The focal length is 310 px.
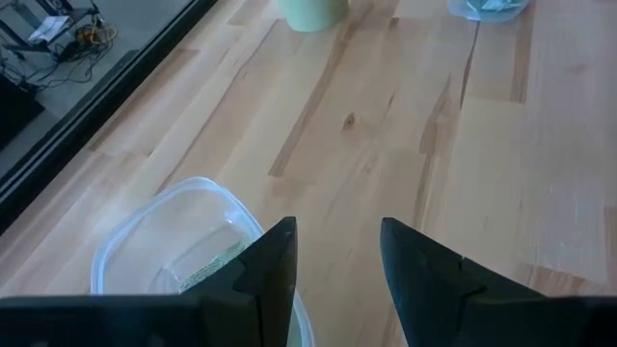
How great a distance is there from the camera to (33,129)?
1.948 m

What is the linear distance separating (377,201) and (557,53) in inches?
7.78

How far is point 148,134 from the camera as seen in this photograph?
31.4cm

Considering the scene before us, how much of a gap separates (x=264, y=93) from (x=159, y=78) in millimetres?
150

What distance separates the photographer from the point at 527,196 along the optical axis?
193 millimetres

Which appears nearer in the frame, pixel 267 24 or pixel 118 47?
pixel 267 24

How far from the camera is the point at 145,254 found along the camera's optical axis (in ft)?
0.771

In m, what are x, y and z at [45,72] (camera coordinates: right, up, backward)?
(-2.012, 0.786, -2.339)

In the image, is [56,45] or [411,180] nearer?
[411,180]

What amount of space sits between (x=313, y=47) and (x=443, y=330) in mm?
316

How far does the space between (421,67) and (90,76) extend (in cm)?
258.4

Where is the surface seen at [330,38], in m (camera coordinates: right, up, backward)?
(0.020, 0.148, -0.334)

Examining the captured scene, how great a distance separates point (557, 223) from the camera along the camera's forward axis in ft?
0.591

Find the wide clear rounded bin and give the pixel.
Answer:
(174, 246)

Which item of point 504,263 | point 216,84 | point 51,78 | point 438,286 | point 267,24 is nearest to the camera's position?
point 438,286

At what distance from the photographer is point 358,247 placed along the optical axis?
0.200m

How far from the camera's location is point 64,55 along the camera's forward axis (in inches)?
95.09

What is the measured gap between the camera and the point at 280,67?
324 millimetres
